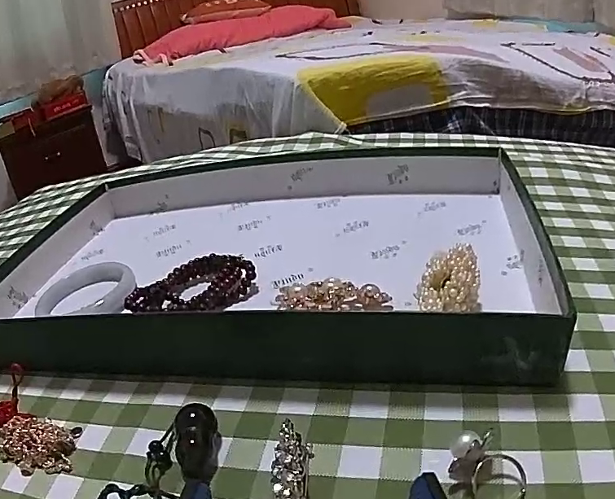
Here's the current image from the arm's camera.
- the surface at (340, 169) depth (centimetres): 37.3
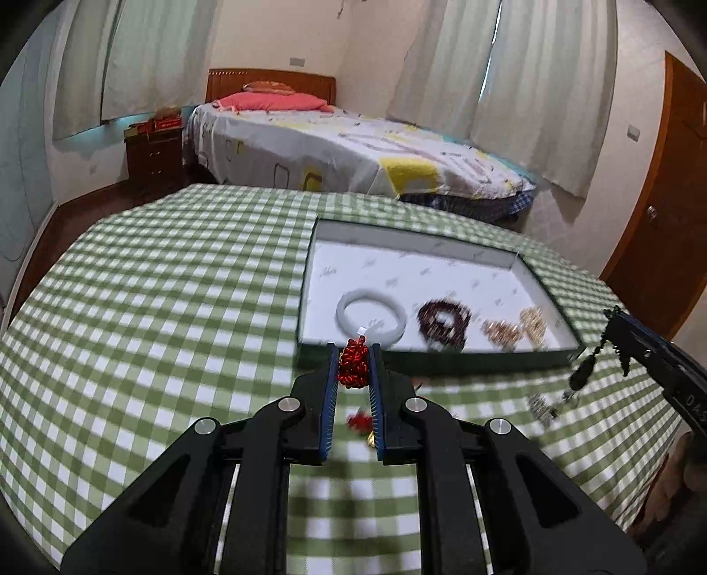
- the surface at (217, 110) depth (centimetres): 144.0
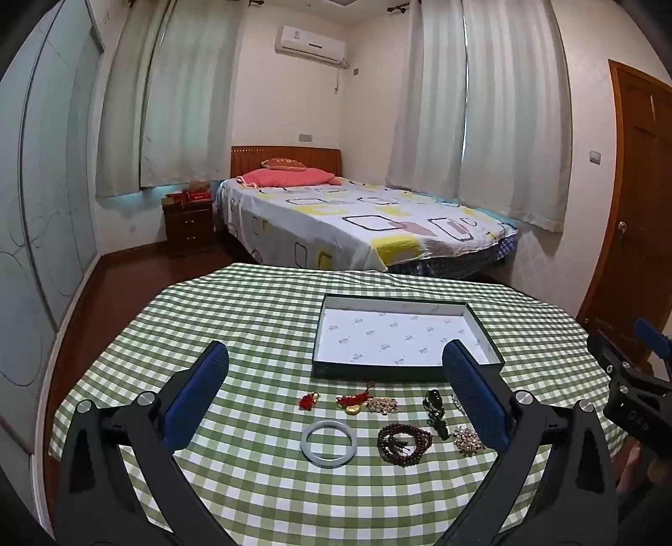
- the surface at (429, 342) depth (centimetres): 46.6
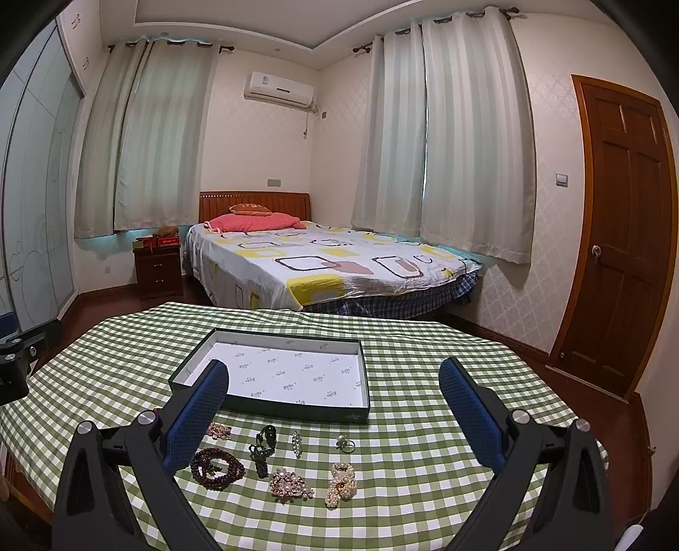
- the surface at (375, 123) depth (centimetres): 204.0
